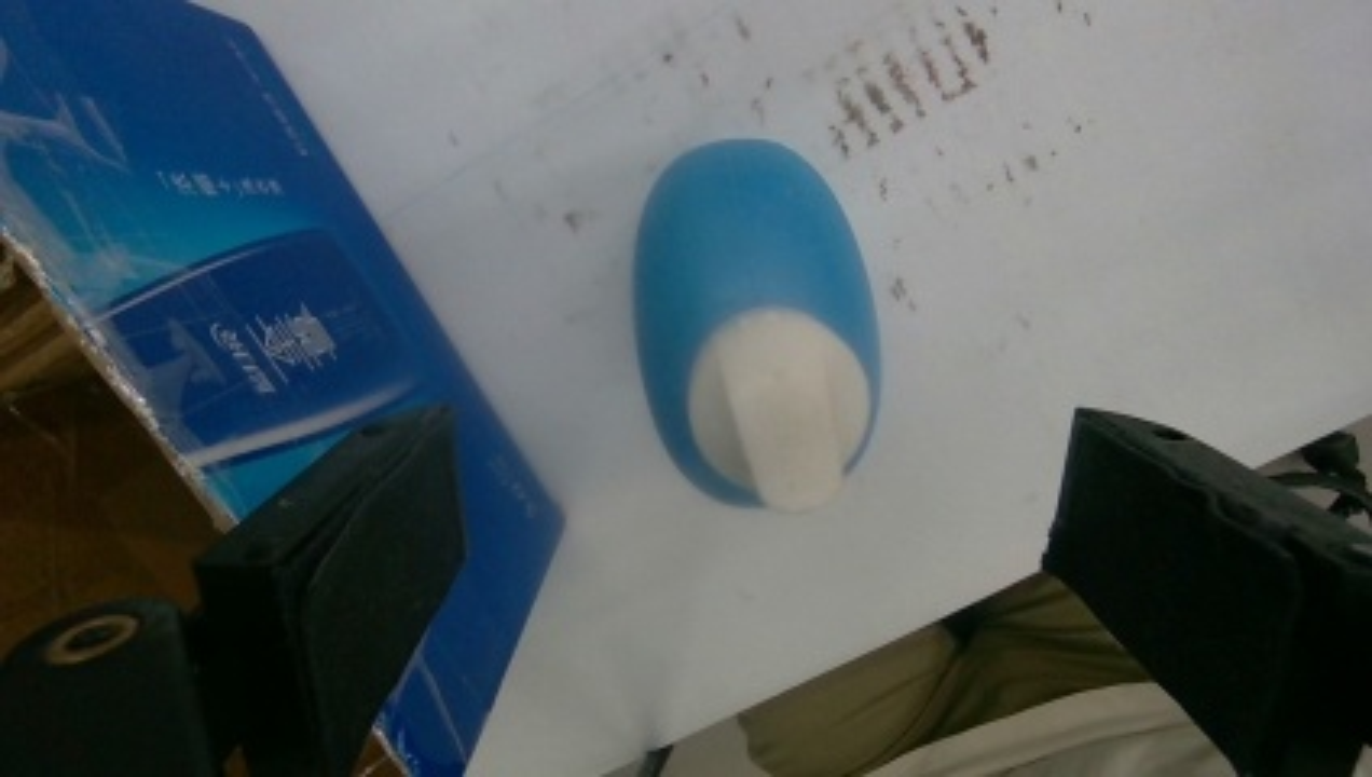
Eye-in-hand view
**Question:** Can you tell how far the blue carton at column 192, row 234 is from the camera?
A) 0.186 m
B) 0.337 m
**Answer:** A)

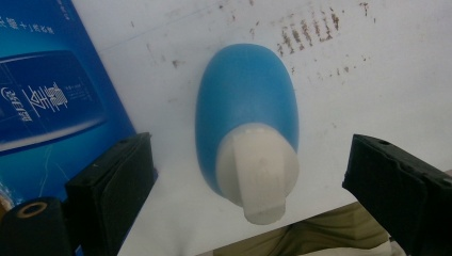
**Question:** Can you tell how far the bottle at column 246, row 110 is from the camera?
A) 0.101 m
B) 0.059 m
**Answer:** A)

